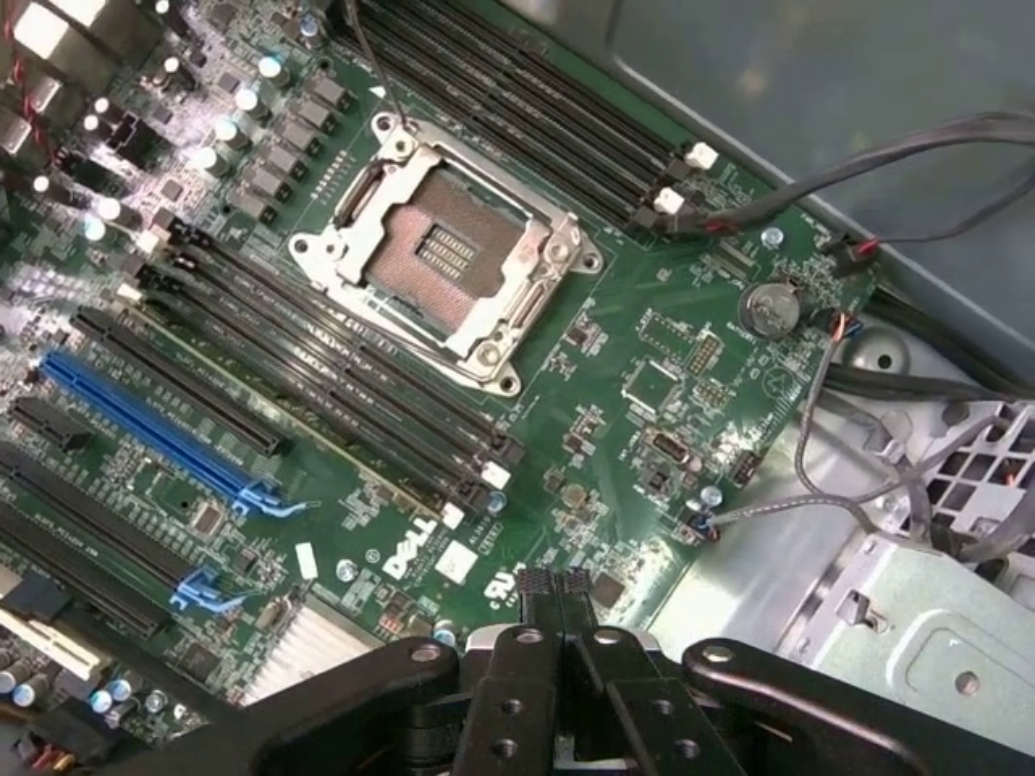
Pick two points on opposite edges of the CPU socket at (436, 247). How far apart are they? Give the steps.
True size ≈ 8.4 cm
Edges: (350, 189), (537, 316)
Size in pixels = √((537 - 350)² + (316 - 189)²) = 226 px
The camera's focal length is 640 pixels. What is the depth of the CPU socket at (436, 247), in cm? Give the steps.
Depth = focal length × true size / size in pixels = 640 × 8.4 / 226 = 23.8 cm
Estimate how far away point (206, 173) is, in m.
0.242
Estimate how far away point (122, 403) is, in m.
0.232
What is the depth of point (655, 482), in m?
0.235
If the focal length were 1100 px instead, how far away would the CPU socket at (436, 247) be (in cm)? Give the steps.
Depth = focal length × true size / size in pixels = 1100 × 8.4 / 226 = 40.9 cm
